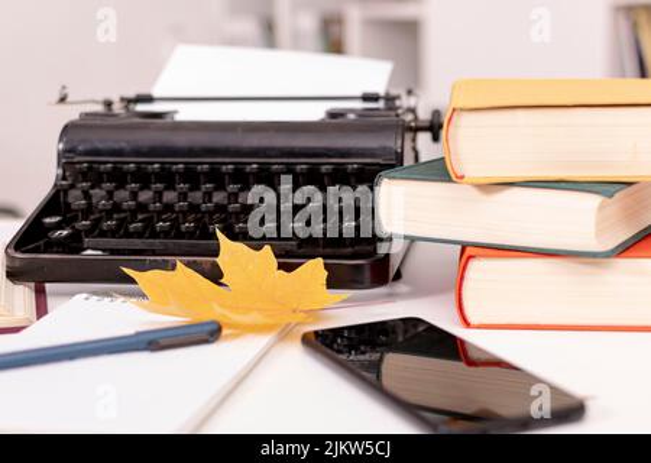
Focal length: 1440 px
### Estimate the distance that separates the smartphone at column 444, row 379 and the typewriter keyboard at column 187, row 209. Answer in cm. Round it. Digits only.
29

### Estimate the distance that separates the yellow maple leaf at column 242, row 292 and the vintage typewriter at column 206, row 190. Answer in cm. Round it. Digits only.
14

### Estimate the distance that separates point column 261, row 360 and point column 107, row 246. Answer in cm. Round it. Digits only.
20

